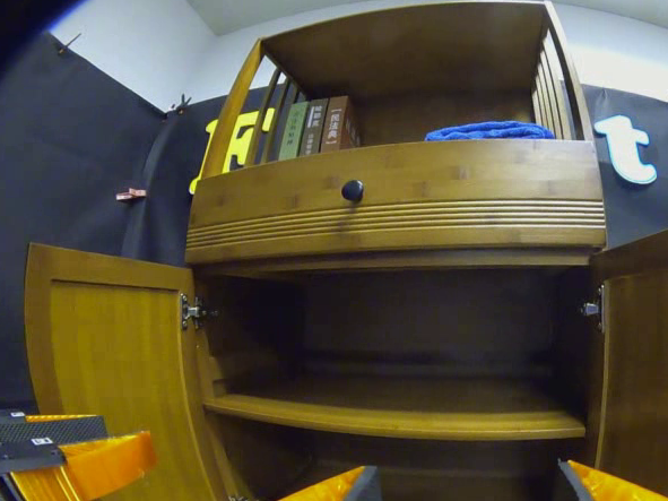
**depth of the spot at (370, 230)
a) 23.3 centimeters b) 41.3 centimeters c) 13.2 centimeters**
b) 41.3 centimeters

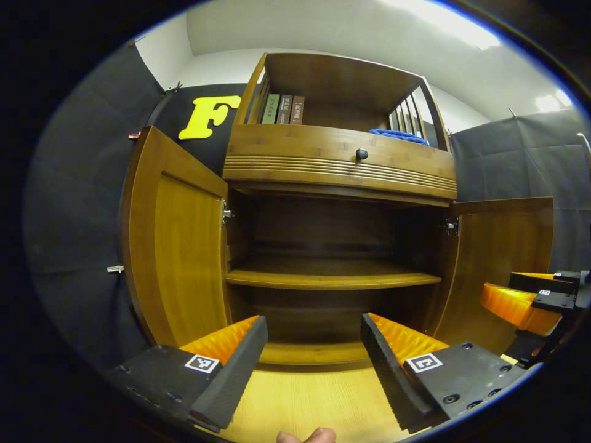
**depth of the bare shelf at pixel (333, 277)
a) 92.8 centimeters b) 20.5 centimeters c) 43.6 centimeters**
c) 43.6 centimeters

